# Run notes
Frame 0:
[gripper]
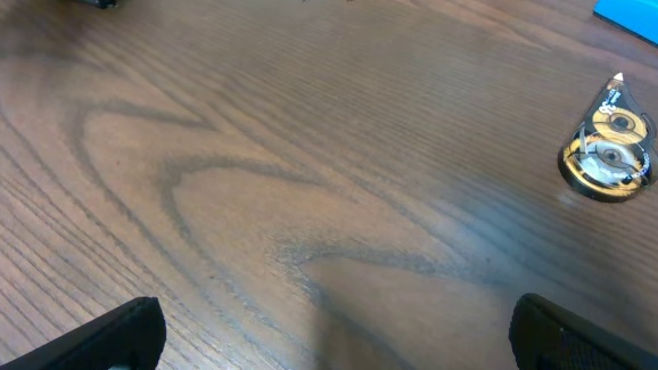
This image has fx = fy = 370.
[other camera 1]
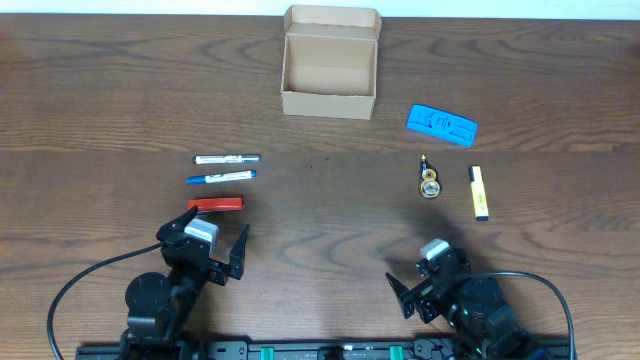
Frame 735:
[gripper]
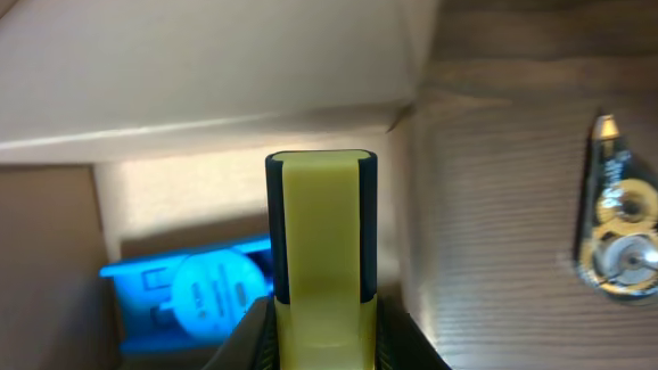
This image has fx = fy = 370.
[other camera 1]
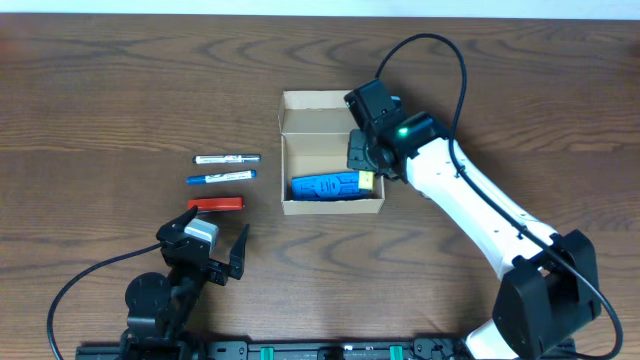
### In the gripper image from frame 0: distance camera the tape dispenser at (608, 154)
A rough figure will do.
21 cm

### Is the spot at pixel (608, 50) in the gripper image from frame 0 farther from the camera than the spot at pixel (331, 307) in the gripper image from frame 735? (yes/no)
yes

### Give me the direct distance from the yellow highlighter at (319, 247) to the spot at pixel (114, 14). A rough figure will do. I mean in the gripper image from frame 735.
15 cm

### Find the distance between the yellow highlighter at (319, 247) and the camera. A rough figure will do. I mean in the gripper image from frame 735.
8 cm

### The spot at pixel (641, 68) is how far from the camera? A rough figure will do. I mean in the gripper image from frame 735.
19 cm

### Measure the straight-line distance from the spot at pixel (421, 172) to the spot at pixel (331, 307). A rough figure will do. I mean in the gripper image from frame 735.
14 cm

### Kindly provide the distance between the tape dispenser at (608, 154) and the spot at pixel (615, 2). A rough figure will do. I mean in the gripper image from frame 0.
14 cm

